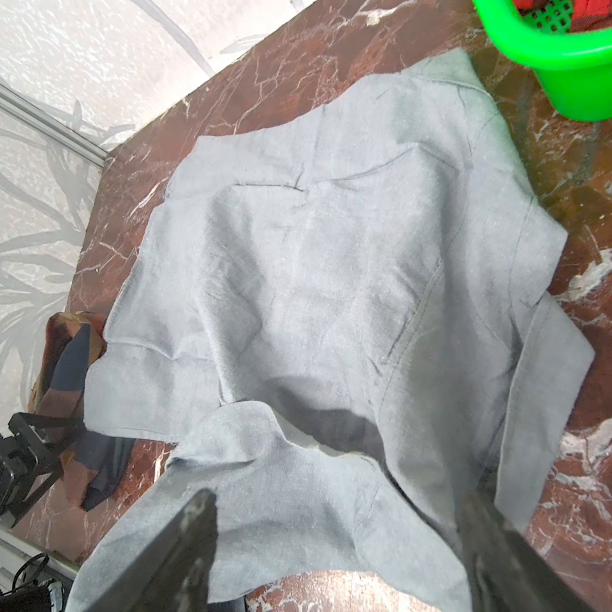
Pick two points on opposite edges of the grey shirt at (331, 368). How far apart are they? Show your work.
Actual size ~ 40.7 cm
Edges: (331, 568), (332, 102)
Size in the image = sqrt((332 - 331)**2 + (568 - 102)**2) = 466 px
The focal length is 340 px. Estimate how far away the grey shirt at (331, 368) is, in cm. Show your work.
Depth = focal length * actual size / size in the image = 340 * 40.7 / 466 = 29.7 cm
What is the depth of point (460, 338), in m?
0.23
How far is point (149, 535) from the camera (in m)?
0.25
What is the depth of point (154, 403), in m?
0.42
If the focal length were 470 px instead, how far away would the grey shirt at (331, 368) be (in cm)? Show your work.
Depth = focal length * actual size / size in the image = 470 * 40.7 / 466 = 41.0 cm
